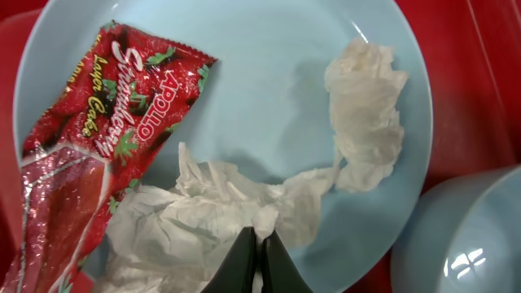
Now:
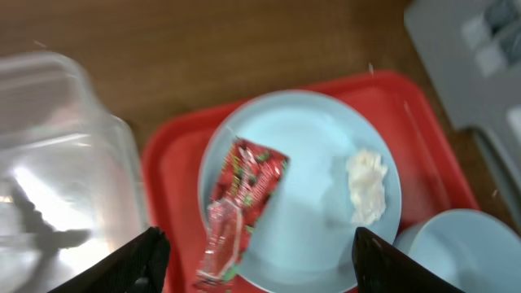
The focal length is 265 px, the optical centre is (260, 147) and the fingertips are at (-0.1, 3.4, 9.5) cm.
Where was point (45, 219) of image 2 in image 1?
out of view
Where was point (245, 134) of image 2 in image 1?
[125, 15]
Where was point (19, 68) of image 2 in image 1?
out of view
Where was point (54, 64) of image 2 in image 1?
out of view
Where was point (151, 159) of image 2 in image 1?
out of view
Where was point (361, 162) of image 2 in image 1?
[352, 66]
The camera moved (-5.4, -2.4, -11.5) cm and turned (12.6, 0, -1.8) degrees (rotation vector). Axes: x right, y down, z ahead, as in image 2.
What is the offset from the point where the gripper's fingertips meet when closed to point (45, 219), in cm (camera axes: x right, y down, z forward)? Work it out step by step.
Same point in image 1: out of view, so can't triangulate
Estimated depth ~ 22.5 cm
Right of the camera ~ -18.5 cm
Down from the camera ~ 6.2 cm
From the fingertips = (right, down, depth) - fingertips = (-18.5, 6.2, 22.5) - (-0.1, 3.4, 9.5) = (-18.4, 2.8, 13.0) cm
Is that point where the fingertips would close? no
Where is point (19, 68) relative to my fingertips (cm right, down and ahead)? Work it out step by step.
Same point in image 1: out of view, so can't triangulate
Estimated depth ~ 15.3 cm
Right of the camera ~ -14.1 cm
Down from the camera ~ -4.6 cm
From the fingertips = (right, down, depth) - fingertips = (-14.1, -4.6, 15.3) - (-0.1, 3.4, 9.5) = (-14.0, -8.0, 5.8) cm
Is that point where the fingertips would close? no
